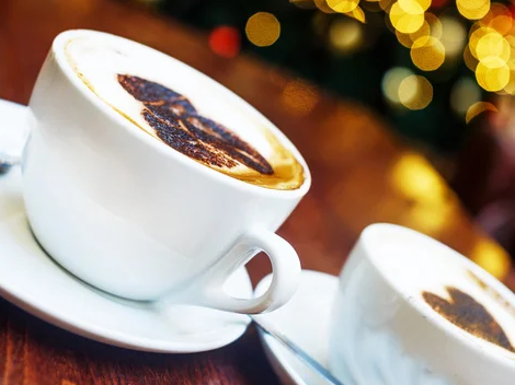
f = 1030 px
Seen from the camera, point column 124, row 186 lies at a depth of 35 centimeters.
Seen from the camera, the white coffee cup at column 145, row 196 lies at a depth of 35 centimeters.
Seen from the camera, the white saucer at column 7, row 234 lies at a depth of 37 centimeters.
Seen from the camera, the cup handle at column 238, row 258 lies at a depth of 37 centimeters.
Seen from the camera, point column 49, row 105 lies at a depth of 36 centimeters.
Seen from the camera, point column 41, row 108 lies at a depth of 37 centimeters.
